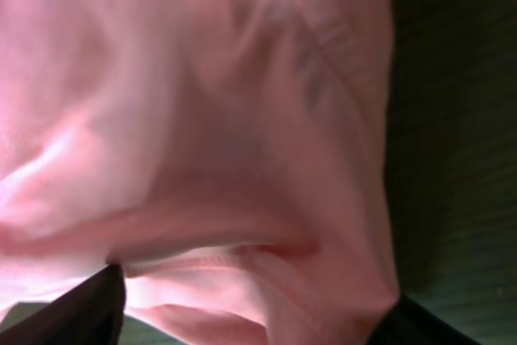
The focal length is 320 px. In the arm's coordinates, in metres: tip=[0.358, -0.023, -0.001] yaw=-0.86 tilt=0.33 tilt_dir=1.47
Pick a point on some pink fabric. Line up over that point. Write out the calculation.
Pink fabric: pixel (156, 128)
Going straight down, the gripper lands at: (239, 285)
Gap right in the picture ≈ -0.028 m
Gap up in the picture ≈ 0.048 m
Picture right, in the arm's axes = (cos(yaw), sin(yaw)) = (cos(-0.86), sin(-0.86)) = (0.652, -0.758)
Picture up, in the arm's axes = (-sin(yaw), cos(yaw)) = (0.758, 0.652)
Move = gap right × picture right + gap up × picture up = -0.028 × (0.652, -0.758) + 0.048 × (0.758, 0.652) = (0.018, 0.053) m
New position = tip + move = (0.358, -0.023) + (0.018, 0.053) = (0.376, 0.030) m
Length of the move = √(0.018² + 0.053²) = 0.056 m
Lined up before the move (within 0.02 m)? 0.056 ≥ 0.02, so no
